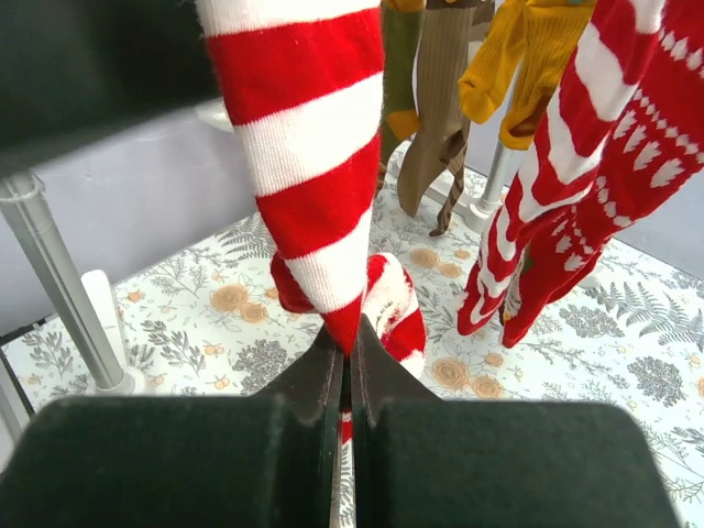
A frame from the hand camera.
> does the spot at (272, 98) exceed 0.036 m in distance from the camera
yes
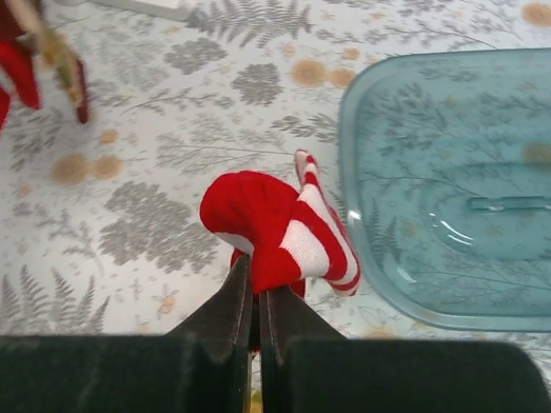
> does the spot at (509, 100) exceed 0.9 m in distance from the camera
no
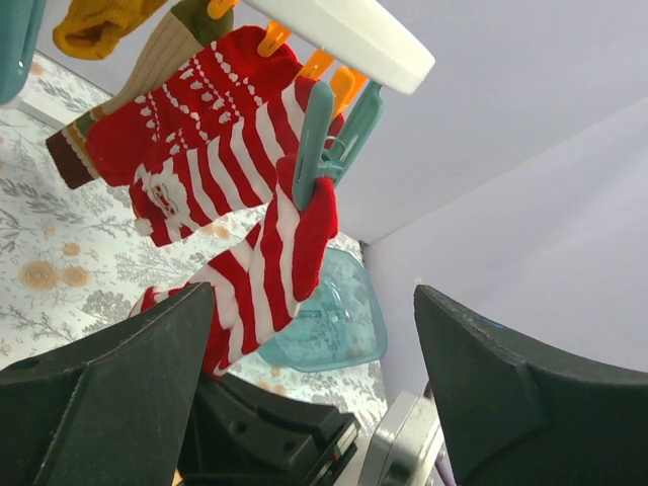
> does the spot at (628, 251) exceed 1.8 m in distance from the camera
no
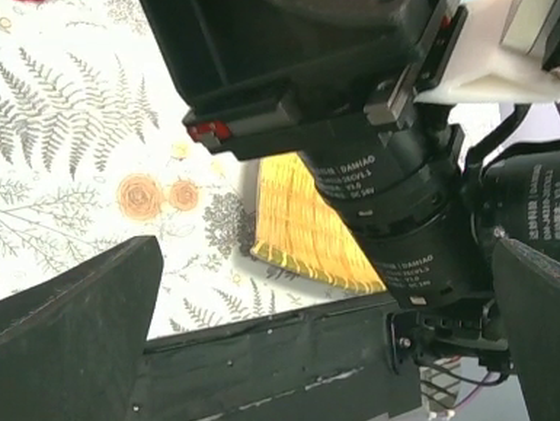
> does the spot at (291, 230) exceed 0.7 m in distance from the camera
no
